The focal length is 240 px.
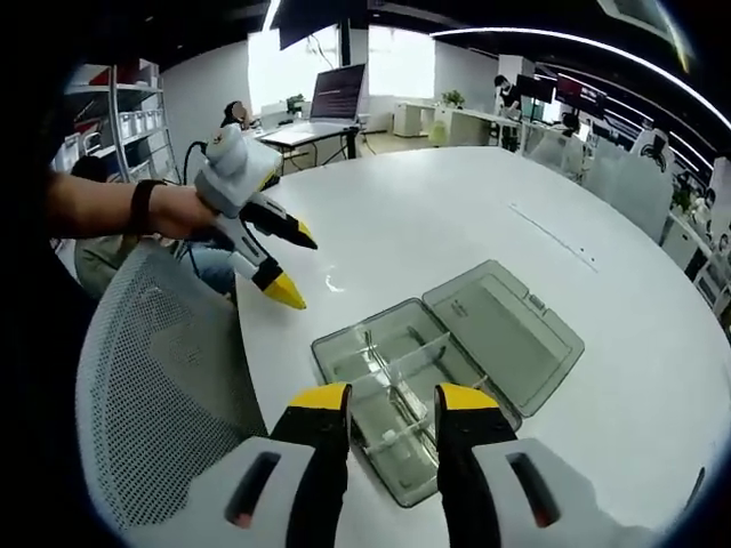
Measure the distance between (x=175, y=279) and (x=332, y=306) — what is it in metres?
0.205

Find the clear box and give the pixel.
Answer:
[394, 388]

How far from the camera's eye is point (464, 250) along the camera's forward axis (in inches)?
14.86

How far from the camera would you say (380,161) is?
28.82 inches

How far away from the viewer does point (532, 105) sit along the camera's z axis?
2808mm

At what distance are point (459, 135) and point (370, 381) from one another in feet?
15.586

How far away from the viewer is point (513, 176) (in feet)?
2.258

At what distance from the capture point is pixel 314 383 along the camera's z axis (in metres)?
0.223

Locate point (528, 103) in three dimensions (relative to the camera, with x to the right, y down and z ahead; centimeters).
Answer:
(257.5, -312.1, 285.2)

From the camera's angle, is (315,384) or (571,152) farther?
(571,152)

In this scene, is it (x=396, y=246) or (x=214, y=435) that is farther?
(x=396, y=246)

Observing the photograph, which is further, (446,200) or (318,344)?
(446,200)

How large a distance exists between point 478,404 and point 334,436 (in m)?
0.058

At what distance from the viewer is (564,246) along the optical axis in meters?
0.400

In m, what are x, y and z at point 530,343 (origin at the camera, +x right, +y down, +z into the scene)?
(0.151, 0.066, 0.209)

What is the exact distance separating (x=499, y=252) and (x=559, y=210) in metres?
0.359

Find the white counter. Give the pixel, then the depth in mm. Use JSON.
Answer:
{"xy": [456, 228], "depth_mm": 425}

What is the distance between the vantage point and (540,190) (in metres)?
0.624

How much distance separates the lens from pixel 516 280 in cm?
25.9
